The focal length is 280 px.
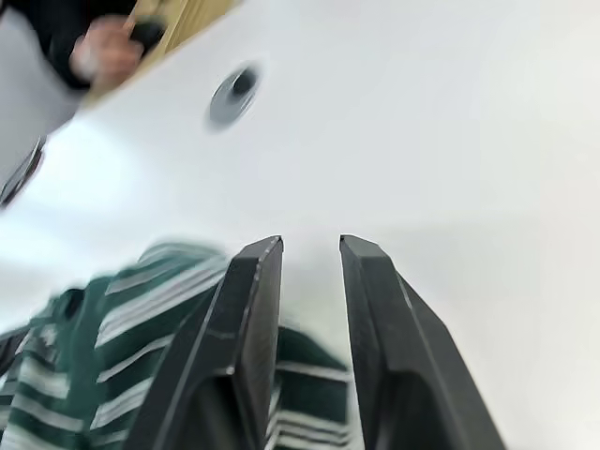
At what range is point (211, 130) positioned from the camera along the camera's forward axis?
250 mm

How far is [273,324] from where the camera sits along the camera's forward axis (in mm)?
78

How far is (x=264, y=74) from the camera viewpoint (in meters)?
0.24

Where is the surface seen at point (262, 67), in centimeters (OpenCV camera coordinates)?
(-3.3, -14.8, 24.5)

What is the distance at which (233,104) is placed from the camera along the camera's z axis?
0.25 metres

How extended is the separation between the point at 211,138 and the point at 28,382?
220 mm

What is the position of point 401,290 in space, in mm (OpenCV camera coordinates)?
(23, 12, 66)

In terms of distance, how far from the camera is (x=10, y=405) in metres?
0.18

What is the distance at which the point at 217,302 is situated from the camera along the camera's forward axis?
0.06m

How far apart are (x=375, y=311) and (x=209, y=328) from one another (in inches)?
1.39

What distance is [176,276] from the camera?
0.522 feet

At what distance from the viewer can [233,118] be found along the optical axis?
23.9cm

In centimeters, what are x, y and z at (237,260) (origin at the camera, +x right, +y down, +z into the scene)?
(-1.7, 0.5, 7.4)

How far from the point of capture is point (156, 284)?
16.2 centimetres
